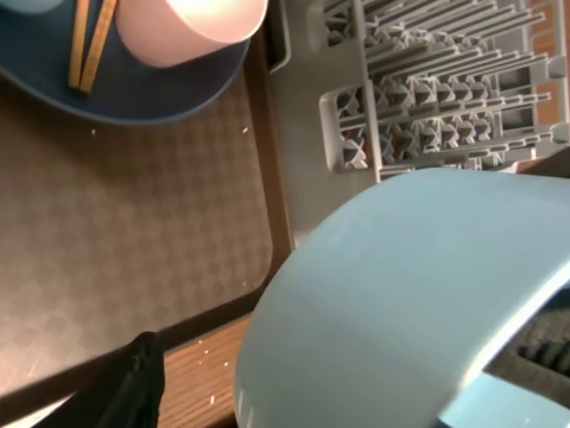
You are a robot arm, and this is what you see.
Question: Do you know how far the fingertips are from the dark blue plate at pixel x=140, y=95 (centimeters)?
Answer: 21.5 centimeters

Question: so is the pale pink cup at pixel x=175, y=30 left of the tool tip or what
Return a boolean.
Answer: true

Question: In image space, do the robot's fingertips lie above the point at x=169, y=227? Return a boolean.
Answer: false

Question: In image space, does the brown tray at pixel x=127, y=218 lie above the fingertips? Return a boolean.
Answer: true

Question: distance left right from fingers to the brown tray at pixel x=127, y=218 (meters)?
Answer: 0.075 meters to the left

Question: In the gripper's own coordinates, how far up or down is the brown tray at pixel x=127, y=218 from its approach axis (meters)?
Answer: 0.050 meters down

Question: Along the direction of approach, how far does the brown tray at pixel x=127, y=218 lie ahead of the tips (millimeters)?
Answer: 173 millimeters

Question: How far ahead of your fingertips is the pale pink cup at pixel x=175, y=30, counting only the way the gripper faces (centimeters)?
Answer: 17.3 centimeters

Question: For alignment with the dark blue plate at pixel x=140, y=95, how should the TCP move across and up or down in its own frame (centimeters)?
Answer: 6.4 centimeters to the left, 2.9 centimeters up

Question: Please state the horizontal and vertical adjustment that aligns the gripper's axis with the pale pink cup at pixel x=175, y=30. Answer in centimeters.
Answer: 3.4 centimeters to the left, 7.0 centimeters up

